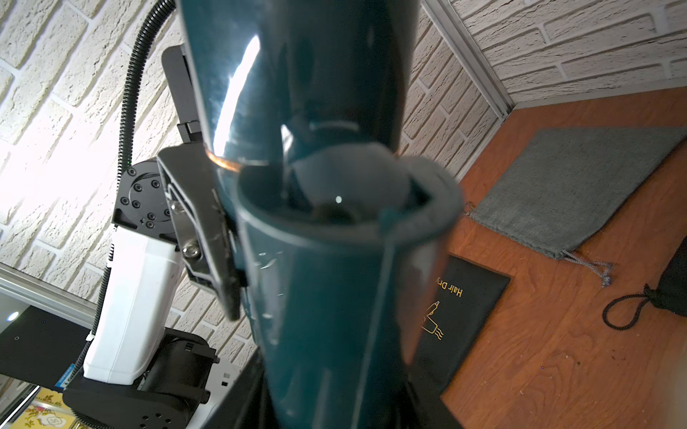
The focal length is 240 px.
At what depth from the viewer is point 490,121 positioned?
68.5 centimetres

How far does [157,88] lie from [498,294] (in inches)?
29.62

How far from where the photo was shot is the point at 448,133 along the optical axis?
689 millimetres

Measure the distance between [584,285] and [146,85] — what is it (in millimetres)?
826

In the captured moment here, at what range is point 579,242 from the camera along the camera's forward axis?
358 mm

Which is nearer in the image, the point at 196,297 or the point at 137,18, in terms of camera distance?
the point at 137,18

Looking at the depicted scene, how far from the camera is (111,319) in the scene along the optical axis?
236 mm

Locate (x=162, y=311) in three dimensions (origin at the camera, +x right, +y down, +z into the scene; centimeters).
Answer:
(-17.8, 9.9, 25.4)

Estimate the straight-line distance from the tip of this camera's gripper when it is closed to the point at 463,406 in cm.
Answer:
41.5

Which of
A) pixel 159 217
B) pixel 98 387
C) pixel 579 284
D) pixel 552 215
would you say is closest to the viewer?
pixel 159 217

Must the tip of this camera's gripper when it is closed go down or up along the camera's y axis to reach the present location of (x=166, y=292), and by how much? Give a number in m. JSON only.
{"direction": "down", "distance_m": 0.027}

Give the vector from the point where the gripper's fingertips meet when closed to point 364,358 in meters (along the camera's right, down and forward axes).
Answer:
(0.006, -0.021, -0.044)

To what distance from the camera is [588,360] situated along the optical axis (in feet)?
0.979

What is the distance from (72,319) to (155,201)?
57.6 cm

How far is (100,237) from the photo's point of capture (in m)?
0.533

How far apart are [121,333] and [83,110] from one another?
47.1 cm

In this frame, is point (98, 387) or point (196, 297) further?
point (196, 297)

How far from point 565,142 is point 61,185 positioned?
100.7 centimetres

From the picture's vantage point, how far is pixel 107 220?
20.75 inches

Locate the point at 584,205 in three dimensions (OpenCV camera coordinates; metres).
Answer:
(0.404, -0.008, 0.383)

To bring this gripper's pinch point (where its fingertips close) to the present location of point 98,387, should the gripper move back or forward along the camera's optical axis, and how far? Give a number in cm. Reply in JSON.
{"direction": "forward", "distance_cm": 15.7}

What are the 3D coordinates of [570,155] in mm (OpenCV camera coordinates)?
(437, -94, 438)

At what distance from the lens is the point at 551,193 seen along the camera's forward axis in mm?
426

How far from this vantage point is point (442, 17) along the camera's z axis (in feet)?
1.930

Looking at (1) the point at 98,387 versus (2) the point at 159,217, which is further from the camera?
(1) the point at 98,387

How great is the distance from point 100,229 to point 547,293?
0.855m

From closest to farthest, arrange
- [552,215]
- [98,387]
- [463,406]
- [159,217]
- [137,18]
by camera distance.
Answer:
[159,217] → [98,387] → [463,406] → [552,215] → [137,18]
